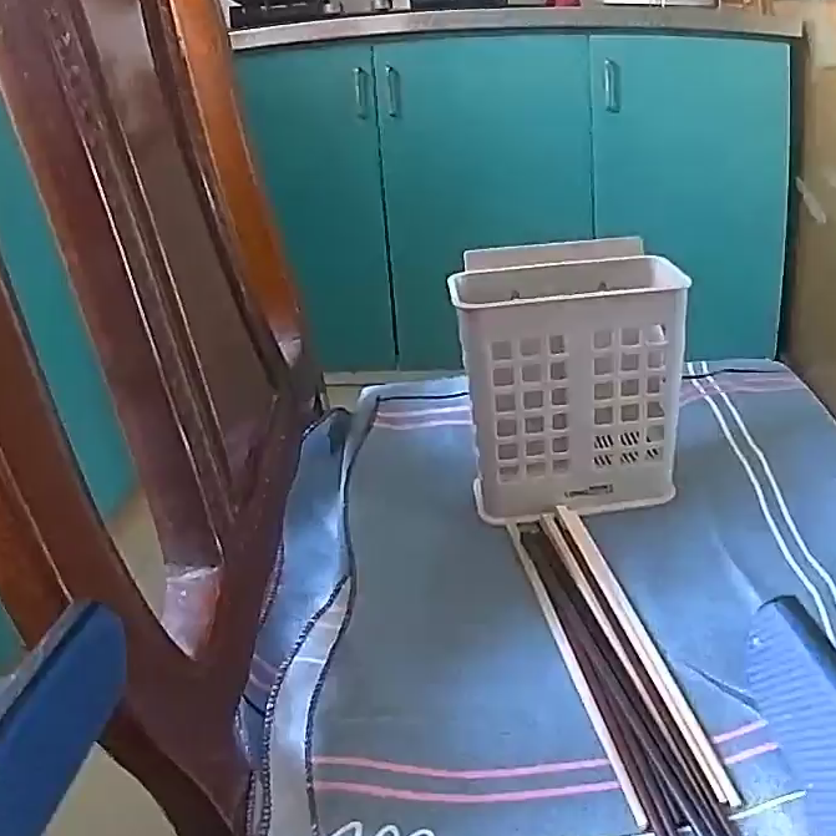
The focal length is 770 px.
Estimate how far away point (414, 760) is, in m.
0.321
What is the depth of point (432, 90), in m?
1.404
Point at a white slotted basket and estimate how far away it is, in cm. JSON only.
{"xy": [572, 333], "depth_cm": 44.5}
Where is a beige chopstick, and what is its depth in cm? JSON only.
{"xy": [537, 586], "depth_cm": 43.6}
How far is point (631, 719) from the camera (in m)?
0.335
